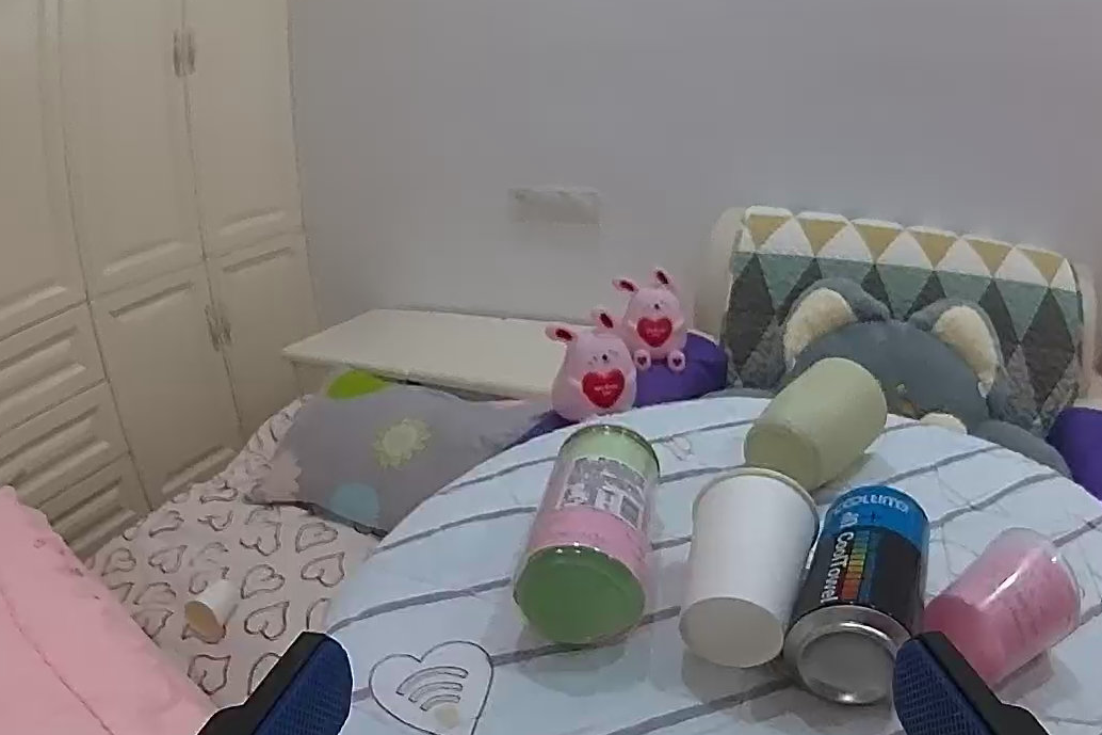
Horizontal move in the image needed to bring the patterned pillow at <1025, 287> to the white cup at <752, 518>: left.
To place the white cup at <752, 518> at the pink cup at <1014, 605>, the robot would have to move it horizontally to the right in the image.
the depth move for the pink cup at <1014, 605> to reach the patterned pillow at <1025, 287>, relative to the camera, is farther
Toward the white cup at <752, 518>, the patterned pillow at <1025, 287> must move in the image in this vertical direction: down.
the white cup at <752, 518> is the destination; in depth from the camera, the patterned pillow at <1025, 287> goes closer
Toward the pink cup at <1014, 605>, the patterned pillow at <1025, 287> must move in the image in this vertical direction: down.
